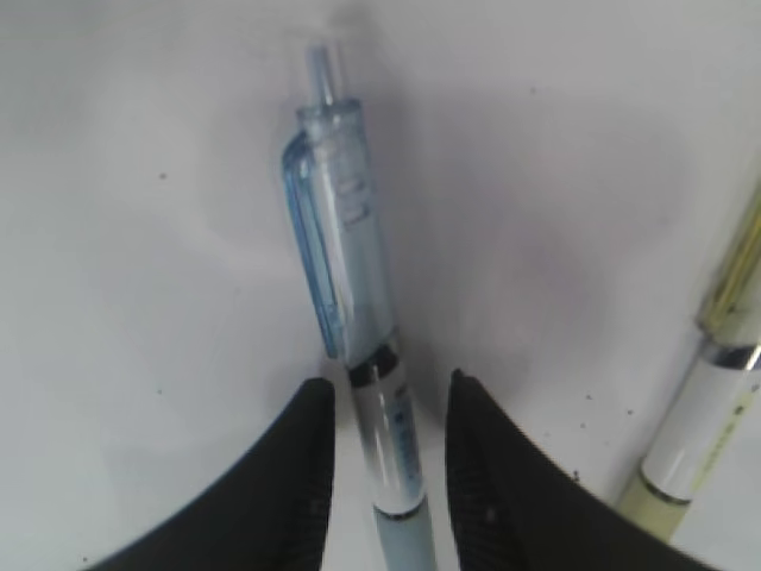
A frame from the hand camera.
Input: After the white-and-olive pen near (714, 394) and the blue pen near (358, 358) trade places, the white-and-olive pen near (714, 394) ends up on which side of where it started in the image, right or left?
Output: left
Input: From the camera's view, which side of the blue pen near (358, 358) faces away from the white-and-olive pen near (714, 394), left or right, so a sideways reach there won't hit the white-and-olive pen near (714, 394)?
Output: left
